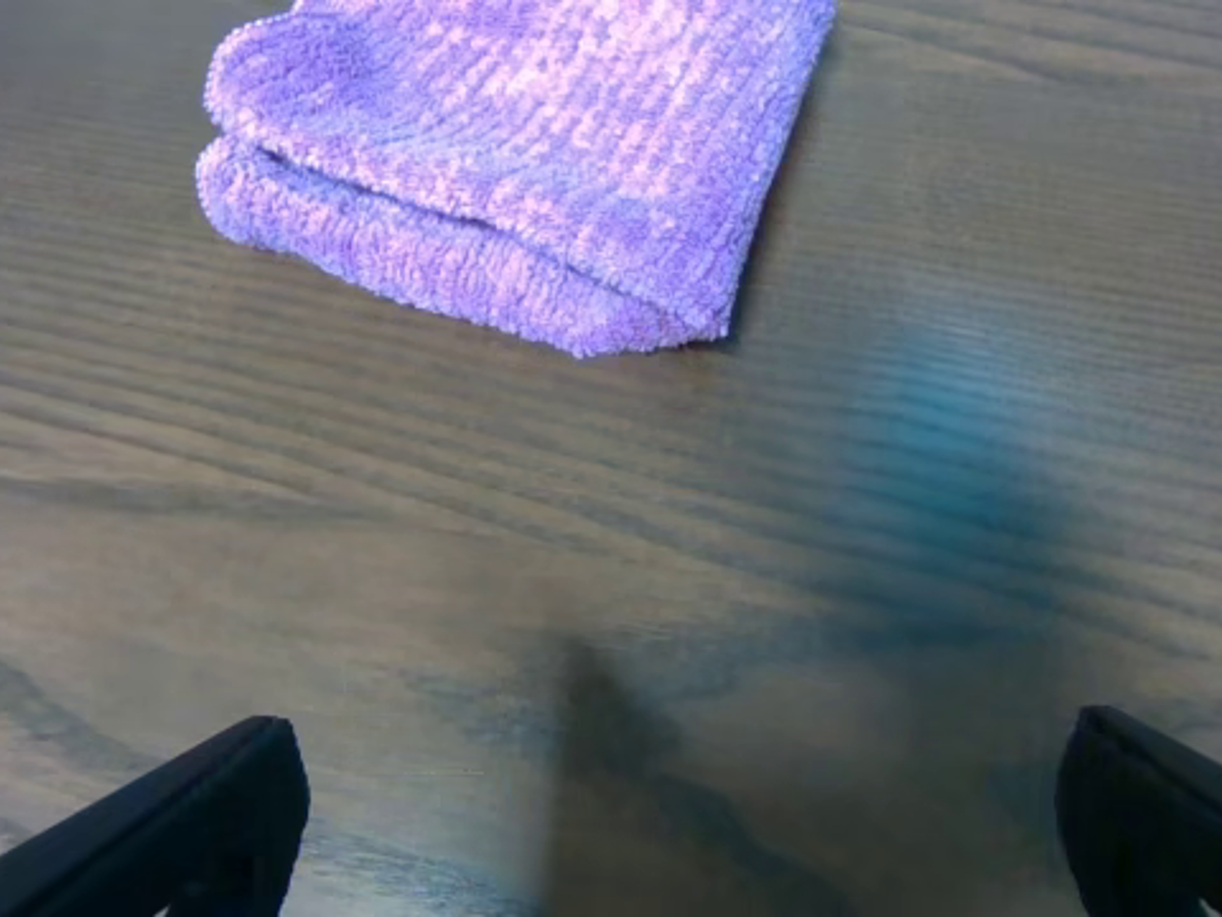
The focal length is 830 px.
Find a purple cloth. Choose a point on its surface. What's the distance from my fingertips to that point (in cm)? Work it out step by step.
Where the fingertips would meet: at (658, 753), depth: about 9.5 cm
Purple cloth: at (502, 154), depth: about 21.4 cm
Forward = object depth - fingertip depth = 21.4 - 9.5 = 11.9 cm
Right of the fingertips: about -4.2 cm
Down from the fingertips: about -11.3 cm
Distance = sqrt(forward^2 + right^2 + down^2) = sqrt(11.9^2 + (-4.2)^2 + (-11.3)^2) = 16.9 cm
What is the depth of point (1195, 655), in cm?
17.4
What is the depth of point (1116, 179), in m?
0.237
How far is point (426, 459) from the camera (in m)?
0.206
